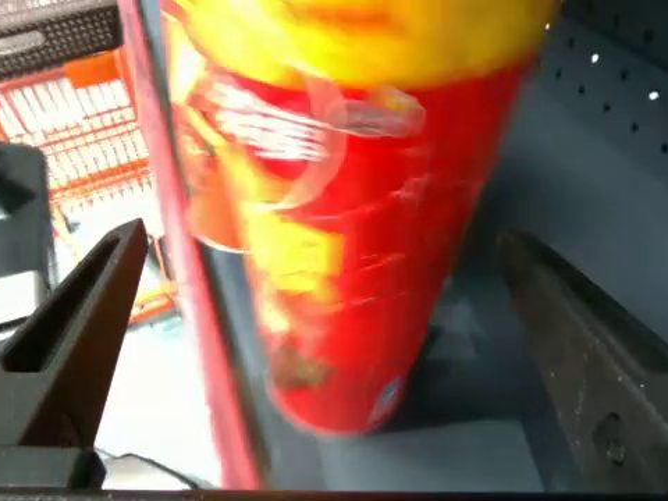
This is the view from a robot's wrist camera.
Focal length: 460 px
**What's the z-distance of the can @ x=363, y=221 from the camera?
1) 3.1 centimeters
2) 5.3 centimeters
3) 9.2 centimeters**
3

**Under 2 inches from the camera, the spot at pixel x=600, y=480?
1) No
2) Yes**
1

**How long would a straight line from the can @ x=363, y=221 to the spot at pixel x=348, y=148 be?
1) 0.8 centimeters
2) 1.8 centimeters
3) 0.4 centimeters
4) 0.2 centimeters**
2

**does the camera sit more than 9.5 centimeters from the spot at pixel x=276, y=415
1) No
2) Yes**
2

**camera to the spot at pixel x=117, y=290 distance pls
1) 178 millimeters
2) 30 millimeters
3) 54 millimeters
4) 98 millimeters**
4

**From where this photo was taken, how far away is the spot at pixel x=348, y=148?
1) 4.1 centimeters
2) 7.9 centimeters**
2

